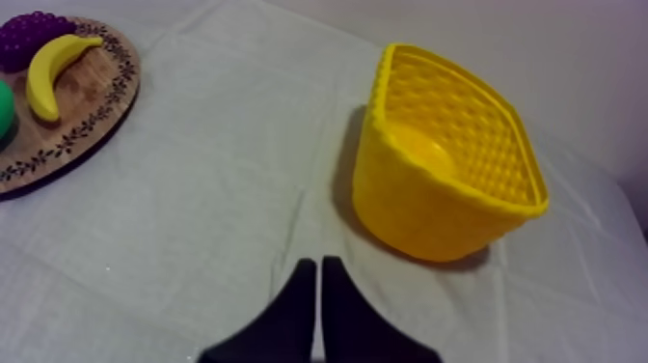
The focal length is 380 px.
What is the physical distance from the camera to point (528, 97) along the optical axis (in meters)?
0.62

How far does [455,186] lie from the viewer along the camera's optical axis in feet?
0.85

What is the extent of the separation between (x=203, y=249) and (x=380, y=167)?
15.2cm

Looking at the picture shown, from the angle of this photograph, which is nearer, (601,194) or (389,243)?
(389,243)

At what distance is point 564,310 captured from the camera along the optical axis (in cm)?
36.1

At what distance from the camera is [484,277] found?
0.35 m

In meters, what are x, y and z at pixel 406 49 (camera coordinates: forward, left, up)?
(0.387, -0.079, 0.146)

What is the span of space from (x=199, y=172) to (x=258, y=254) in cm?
9.8

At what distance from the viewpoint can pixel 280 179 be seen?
0.35 metres

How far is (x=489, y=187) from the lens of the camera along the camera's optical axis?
391 mm

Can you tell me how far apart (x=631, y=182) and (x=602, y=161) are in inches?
4.99

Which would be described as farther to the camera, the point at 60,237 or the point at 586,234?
the point at 586,234

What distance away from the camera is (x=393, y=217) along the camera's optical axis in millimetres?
307

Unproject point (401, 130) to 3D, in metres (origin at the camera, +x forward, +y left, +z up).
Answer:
(0.455, -0.083, 0.064)

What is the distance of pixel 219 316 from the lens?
248 mm

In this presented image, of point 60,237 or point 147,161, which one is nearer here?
point 60,237

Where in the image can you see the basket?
(445, 158)

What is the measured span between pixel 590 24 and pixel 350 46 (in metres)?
0.43
